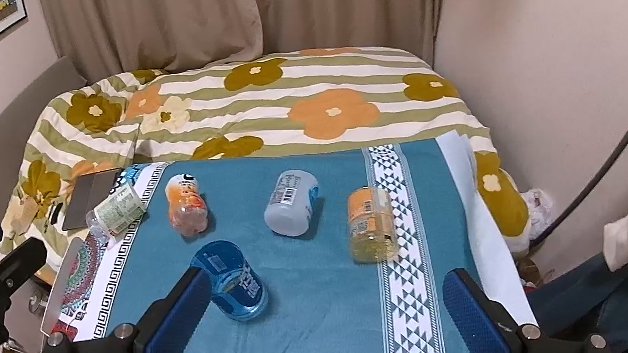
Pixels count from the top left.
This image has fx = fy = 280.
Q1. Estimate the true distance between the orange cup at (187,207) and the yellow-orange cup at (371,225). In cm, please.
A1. Around 27.5 cm.

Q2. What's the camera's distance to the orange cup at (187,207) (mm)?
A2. Around 401 mm.

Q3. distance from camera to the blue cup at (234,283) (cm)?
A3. Around 29.3 cm.

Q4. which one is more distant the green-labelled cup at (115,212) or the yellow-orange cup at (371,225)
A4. The green-labelled cup.

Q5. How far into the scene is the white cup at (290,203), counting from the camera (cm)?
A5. Around 38.7 cm.

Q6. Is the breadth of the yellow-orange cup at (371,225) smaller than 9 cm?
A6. Yep.

